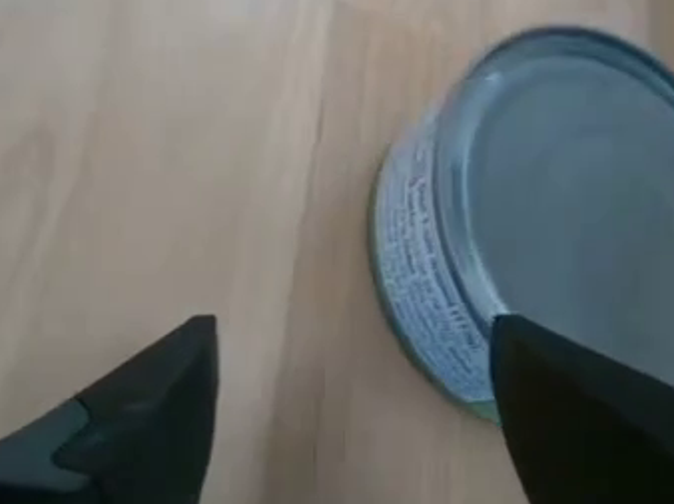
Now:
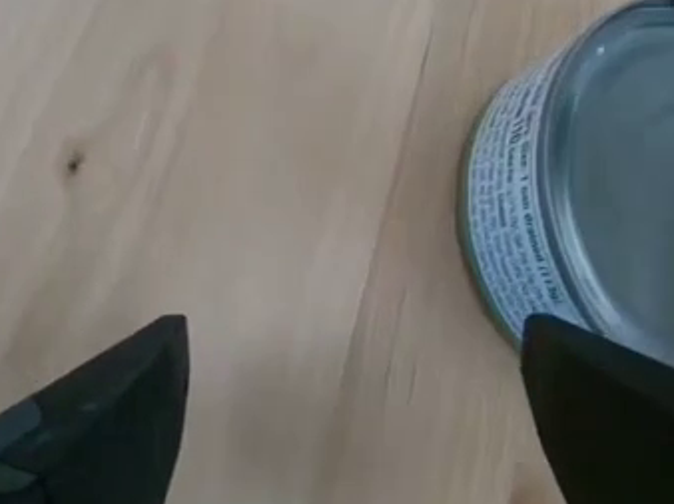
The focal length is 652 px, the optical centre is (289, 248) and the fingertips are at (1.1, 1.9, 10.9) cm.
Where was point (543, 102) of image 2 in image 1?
[434, 141]
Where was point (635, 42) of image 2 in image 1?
[522, 74]
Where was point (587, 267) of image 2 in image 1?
[500, 305]
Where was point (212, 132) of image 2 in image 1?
[99, 212]
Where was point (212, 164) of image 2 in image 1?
[102, 244]
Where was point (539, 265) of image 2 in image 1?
[451, 310]
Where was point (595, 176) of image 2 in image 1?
[497, 212]
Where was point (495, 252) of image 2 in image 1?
[409, 300]
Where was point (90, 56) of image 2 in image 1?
out of view
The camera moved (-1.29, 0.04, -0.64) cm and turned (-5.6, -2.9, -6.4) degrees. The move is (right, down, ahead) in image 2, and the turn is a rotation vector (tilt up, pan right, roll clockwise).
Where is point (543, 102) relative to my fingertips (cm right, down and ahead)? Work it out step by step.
Same point in image 1: (434, 141)
Lens distortion: small
Corrected for the turn = (434, 141) rotated by (5.6, 2.9, 6.4) degrees = (487, 92)
Disparity in x = 487 - 543 = -56 px
Pixels from centre = 487 - 289 = 198 px
Depth = (focal length * move right - pixels from centre * move ahead) / disparity = (652 * (-1.29) - 198 * (-0.64)) / (-56) = (-841.08 - (-126.72)) / (-56) = -714.36 / (-56) = 12.8 cm
Right of the camera = (x - centre x) * depth / focal length = (543 - 289) * 12.8 / 652 = 5.0 cm
Down from the camera = (y - centre y) * depth / focal length = (102 - 248) * 12.8 / 652 = -2.9 cm
Offset = (right, down, depth) - fingertips = (5.0, -2.9, 12.8) - (1.1, 1.9, 10.9) = (3.9, -4.8, 1.9) cm
Is that point where the fingertips would close? no
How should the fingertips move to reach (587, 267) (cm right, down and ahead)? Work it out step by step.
Same point in image 1: (500, 305)
Lens distortion: small
Corrected for the turn = (500, 305) rotated by (5.6, 2.9, 6.4) degrees = (532, 267)
Disparity in x = 532 - 587 = -55 px
Pixels from centre = 532 - 289 = 243 px
Depth = (focal length * move right - pixels from centre * move ahead) / disparity = (652 * (-1.29) - 243 * (-0.64)) / (-55) = (-841.08 - (-155.52)) / (-55) = -685.56 / (-55) = 12.5 cm
Right of the camera = (x - centre x) * depth / focal length = (587 - 289) * 12.5 / 652 = 5.7 cm
Down from the camera = (y - centre y) * depth / focal length = (267 - 248) * 12.5 / 652 = 0.4 cm
Offset = (right, down, depth) - fingertips = (5.7, 0.4, 12.5) - (1.1, 1.9, 10.9) = (4.6, -1.5, 1.6) cm
Is that point where the fingertips would close? no
